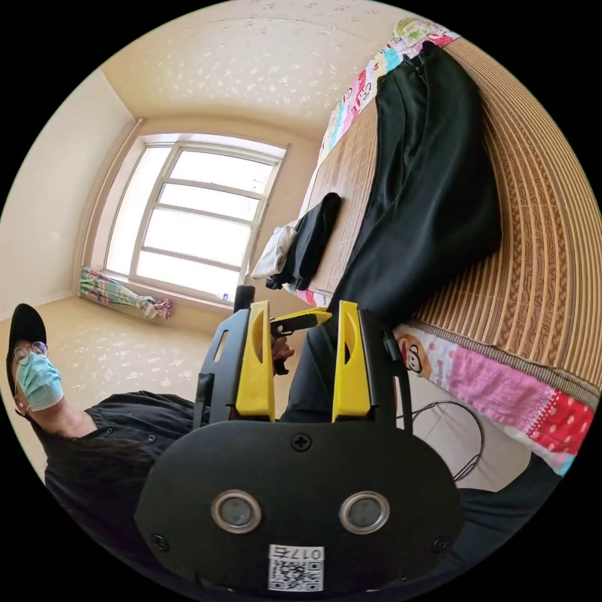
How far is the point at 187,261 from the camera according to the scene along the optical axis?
70.45 inches

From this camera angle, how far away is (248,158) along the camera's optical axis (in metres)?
1.681

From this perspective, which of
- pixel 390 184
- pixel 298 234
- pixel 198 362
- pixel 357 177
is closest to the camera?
pixel 390 184

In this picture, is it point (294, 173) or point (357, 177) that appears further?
point (294, 173)

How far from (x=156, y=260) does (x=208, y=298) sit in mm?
882

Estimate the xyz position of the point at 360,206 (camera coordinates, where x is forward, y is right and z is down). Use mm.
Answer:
(419, 159, -276)

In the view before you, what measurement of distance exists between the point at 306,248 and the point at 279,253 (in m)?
0.311

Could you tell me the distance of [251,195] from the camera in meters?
1.790

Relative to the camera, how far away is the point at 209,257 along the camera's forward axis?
1846mm

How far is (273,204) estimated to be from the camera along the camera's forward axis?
1748 millimetres

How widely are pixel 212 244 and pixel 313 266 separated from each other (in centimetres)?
172.4

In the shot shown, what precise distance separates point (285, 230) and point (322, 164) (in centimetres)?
64.3

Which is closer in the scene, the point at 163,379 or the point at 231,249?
the point at 163,379

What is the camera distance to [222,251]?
1.871m

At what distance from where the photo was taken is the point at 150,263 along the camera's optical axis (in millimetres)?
1689

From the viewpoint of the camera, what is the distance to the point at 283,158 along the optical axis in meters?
1.587

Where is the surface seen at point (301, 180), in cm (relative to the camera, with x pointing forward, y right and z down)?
(170.5, -0.1, -144.7)

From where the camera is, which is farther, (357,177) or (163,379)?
(163,379)

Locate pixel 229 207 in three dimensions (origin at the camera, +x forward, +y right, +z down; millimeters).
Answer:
(1786, -864, -1192)

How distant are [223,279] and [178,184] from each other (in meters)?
1.433

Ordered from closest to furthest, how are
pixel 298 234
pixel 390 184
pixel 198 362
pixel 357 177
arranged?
pixel 390 184 → pixel 357 177 → pixel 298 234 → pixel 198 362

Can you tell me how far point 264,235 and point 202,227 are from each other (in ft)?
2.523

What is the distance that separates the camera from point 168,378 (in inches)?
40.87
